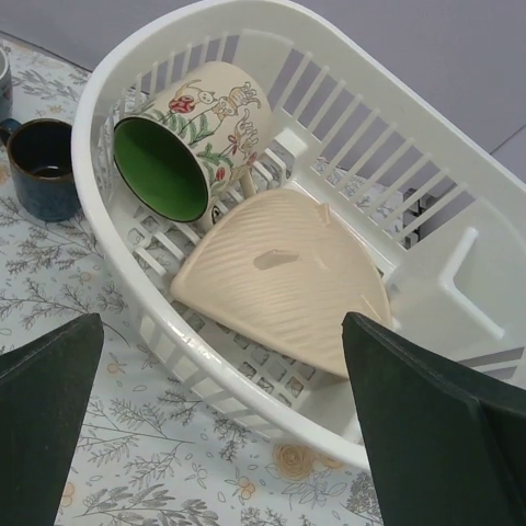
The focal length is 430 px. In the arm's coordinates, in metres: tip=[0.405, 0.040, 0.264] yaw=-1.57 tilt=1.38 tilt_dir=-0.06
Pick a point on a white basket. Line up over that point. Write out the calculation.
White basket: pixel (488, 175)
Spot straight below the gripper: (139, 427)
Offset right in the image ≈ 0.278 m
Offset up in the image ≈ 0.208 m
Image right, in the arm's axes = (cos(yaw), sin(yaw)) = (cos(-1.57), sin(-1.57)) = (0.001, -1.000)
Image up, in the arm's axes = (-sin(yaw), cos(yaw)) = (1.000, 0.001)
Move = offset right × image right + offset up × image up = 0.278 × (0.001, -1.000) + 0.208 × (1.000, 0.001) = (0.208, -0.278) m
Goal = tip + move = (0.405, 0.040) + (0.208, -0.278) = (0.613, -0.238) m
Distance to move = √(0.208² + (-0.278)²) = 0.347 m
Already lined up (within 0.02 m)? 0.347 ≥ 0.02, so no
